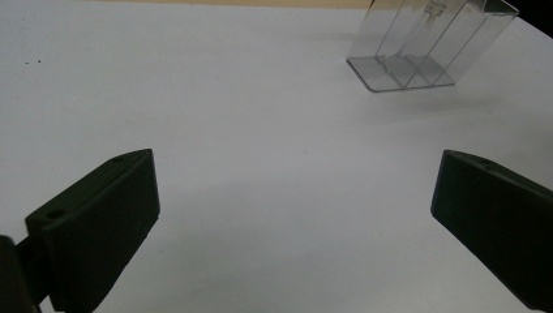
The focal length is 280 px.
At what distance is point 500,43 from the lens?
434mm

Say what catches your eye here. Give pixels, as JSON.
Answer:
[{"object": "clear holder", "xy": [423, 48]}]

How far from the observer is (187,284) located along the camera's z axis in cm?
15.2

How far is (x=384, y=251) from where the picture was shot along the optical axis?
186 mm

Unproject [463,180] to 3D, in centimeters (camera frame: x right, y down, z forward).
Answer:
(5.5, 0.7, 8.2)

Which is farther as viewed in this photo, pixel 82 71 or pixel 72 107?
pixel 82 71

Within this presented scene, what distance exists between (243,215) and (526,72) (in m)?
0.452

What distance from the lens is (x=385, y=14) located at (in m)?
0.259

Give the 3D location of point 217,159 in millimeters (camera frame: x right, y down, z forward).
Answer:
(-43, 2, 204)

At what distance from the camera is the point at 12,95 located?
0.202 meters

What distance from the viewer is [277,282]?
0.531ft

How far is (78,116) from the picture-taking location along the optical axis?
203mm

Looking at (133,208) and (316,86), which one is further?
(316,86)

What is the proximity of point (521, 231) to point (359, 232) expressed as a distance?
0.420 ft

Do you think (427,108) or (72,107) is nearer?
(72,107)

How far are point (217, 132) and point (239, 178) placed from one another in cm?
4.4

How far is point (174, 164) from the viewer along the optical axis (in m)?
0.194

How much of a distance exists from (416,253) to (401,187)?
0.053m
